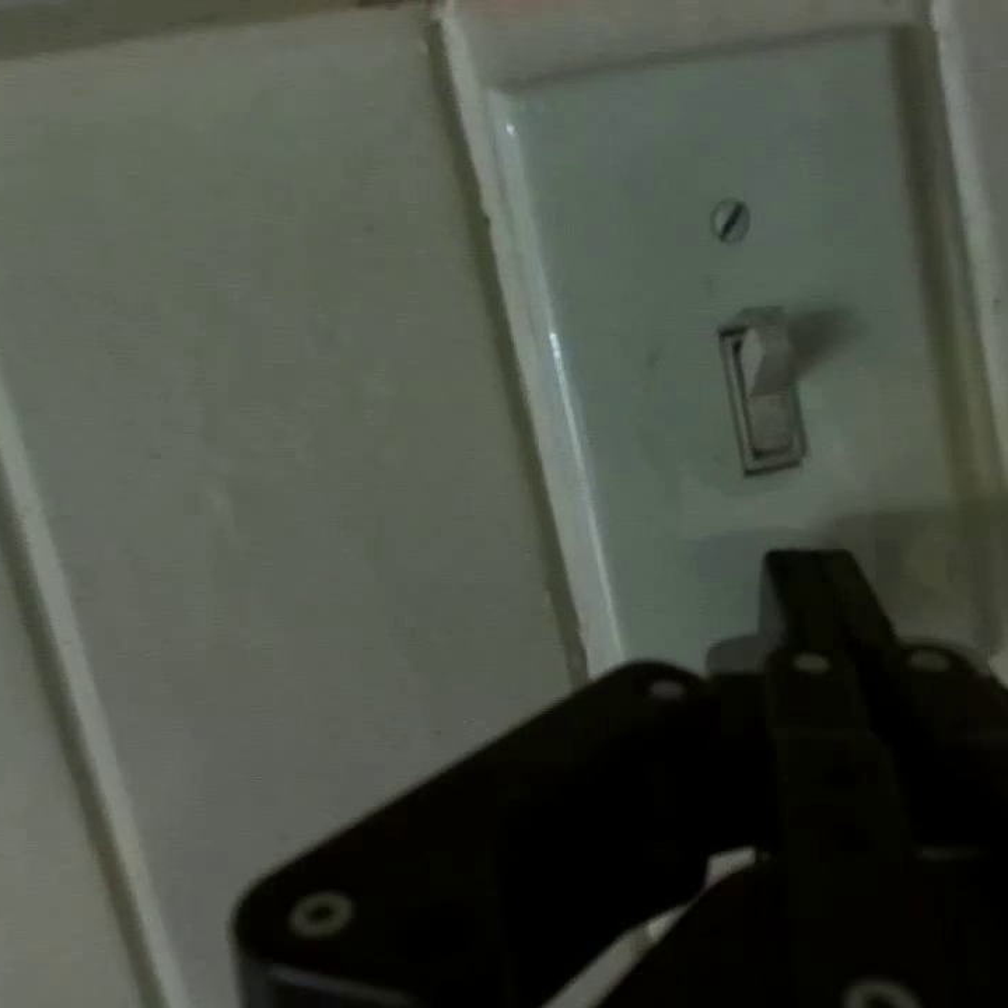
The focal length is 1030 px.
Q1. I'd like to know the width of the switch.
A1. 1.2cm.

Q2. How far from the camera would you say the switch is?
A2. 17.4cm.

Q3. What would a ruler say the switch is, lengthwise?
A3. 2.8cm.

